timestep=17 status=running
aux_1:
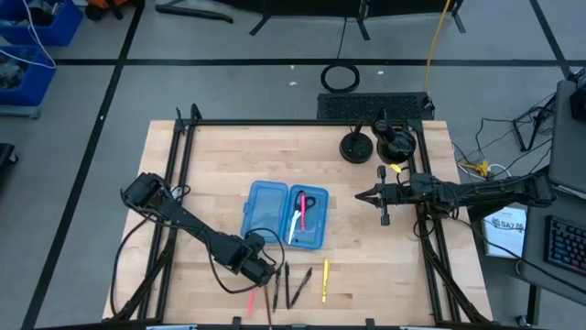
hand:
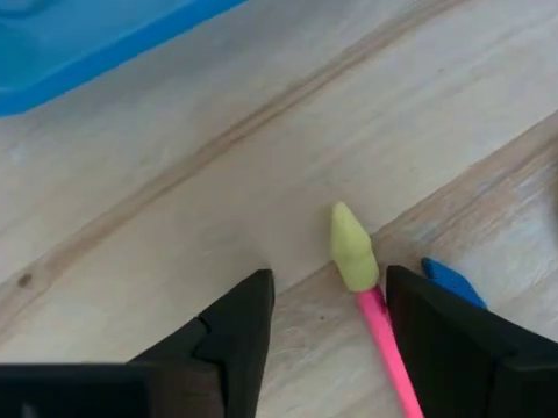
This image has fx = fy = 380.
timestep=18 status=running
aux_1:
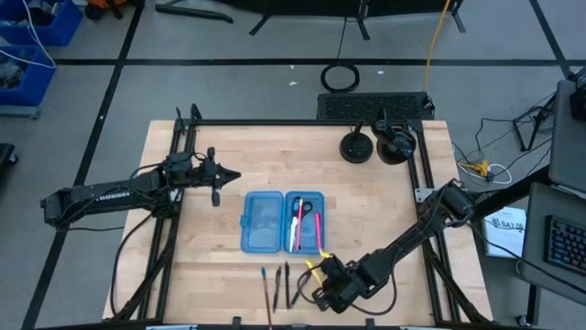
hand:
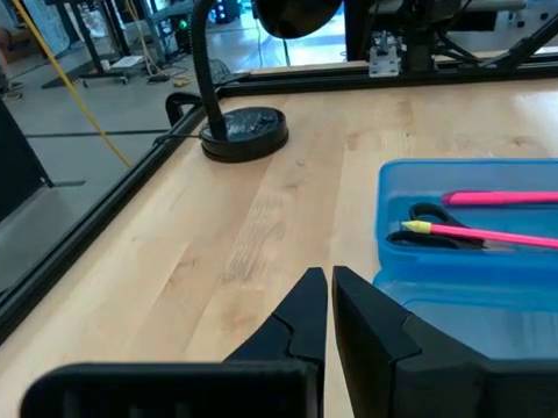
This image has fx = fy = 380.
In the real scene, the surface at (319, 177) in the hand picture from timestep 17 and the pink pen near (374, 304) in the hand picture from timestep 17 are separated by 4 cm, point to point.
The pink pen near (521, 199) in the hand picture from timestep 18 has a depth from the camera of 34 cm.
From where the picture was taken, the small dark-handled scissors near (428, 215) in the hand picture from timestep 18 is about 35 cm away.
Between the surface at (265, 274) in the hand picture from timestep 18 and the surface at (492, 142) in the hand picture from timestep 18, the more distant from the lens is the surface at (492, 142) in the hand picture from timestep 18.
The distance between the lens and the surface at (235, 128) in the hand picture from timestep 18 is 53 cm.
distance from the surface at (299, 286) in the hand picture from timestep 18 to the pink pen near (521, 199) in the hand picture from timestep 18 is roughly 34 cm
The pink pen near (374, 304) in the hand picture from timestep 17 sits 10 cm from the camera.
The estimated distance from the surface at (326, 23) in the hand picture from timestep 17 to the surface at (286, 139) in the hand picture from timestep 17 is 3 cm.
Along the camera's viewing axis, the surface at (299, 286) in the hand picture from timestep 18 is 9 cm out.
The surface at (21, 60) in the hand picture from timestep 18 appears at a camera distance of 498 cm.
